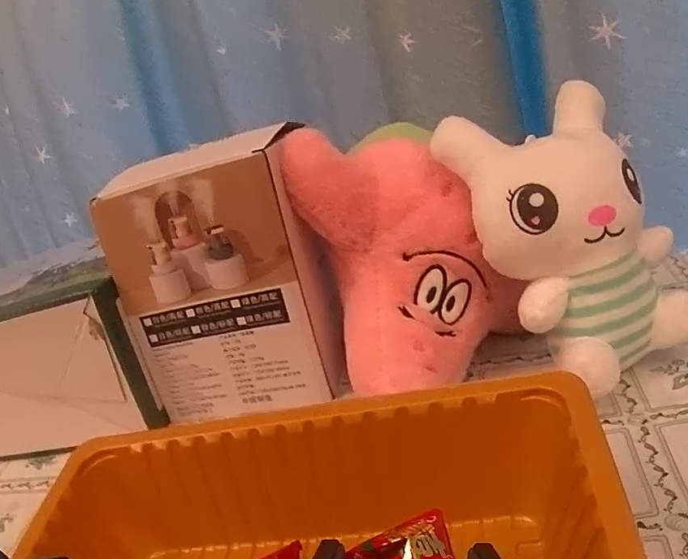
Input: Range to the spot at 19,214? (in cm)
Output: 87.8
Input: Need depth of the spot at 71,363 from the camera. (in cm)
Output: 41.6
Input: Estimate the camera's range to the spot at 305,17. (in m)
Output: 0.613
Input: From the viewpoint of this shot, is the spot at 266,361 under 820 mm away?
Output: Yes.
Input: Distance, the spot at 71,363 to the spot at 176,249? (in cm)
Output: 12.1
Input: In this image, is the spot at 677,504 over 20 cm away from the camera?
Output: Yes.
